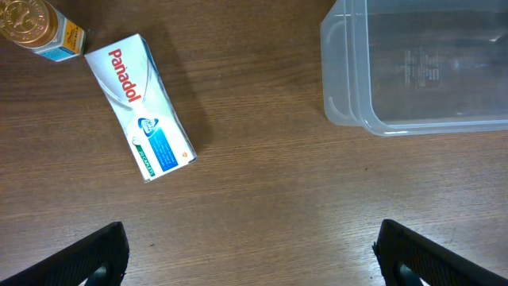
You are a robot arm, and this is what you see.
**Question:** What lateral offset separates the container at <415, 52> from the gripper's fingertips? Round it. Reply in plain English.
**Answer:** To line the gripper up with the container at <415, 52>, it needs to move 0.17 meters to the right.

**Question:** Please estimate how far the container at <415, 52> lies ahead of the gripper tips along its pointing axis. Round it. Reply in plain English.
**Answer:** The forward offset of the container at <415, 52> from the gripper's fingertips along the gripper's axis is 0.22 meters.

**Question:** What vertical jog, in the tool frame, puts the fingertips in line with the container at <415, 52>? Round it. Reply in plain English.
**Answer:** In the wrist view, the vertical jog that puts the tool tip in line with the container at <415, 52> is 0.04 meters up.

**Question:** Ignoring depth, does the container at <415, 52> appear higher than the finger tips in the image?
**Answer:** Yes.

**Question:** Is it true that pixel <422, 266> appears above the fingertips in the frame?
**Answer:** No.

